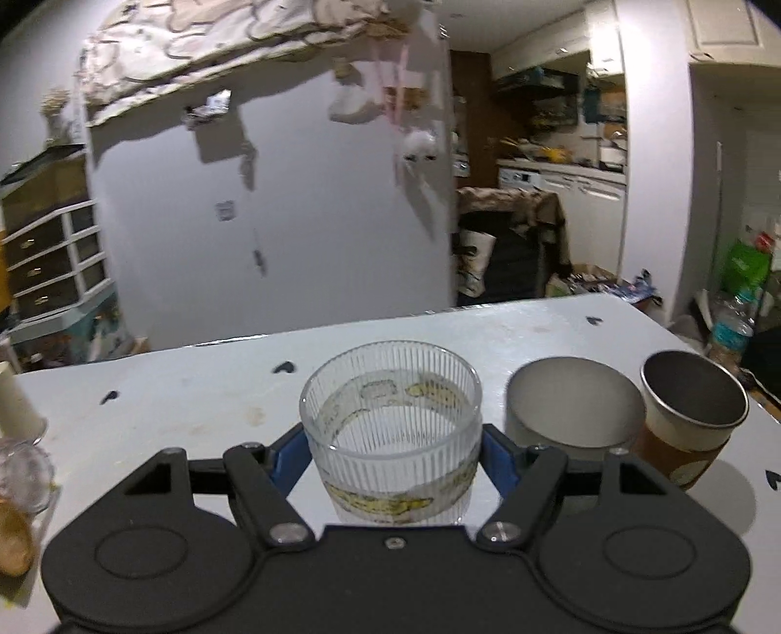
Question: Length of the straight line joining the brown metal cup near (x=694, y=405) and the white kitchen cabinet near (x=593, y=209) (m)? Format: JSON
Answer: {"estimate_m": 1.959}

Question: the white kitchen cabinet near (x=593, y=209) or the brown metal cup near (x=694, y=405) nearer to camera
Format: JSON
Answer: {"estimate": "brown metal cup"}

